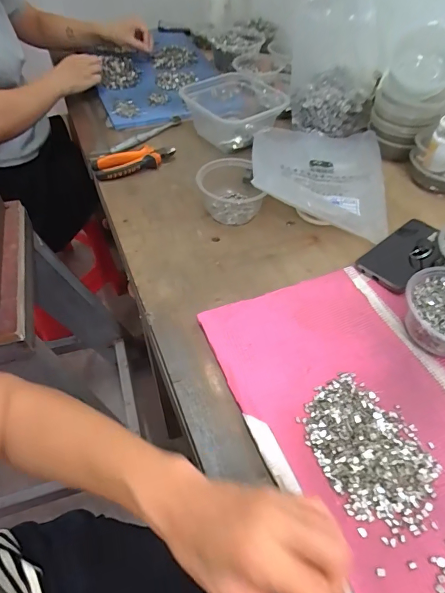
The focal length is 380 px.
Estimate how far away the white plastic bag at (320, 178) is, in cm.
64.7
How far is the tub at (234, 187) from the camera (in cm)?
61.6
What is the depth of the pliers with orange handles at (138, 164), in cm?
69.8
